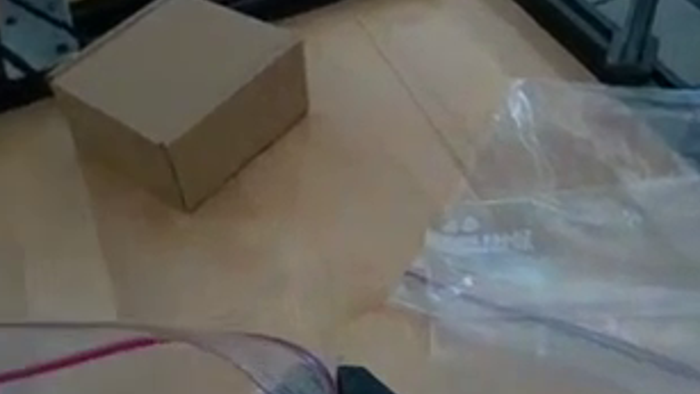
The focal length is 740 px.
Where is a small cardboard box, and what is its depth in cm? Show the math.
Position in the image: (181, 94)
Edges: (101, 159), (267, 23)
Size in pixels = √((267 - 101)² + (159 - 23)²) = 215 px
Physical size ≈ 12.2 cm
Distance = focal length · physical size / size in pixels = 740 · 12.2 / 215 = 42.0 cm
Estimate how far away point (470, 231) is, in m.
0.370
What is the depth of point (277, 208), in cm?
40.3
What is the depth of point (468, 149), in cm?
40.7
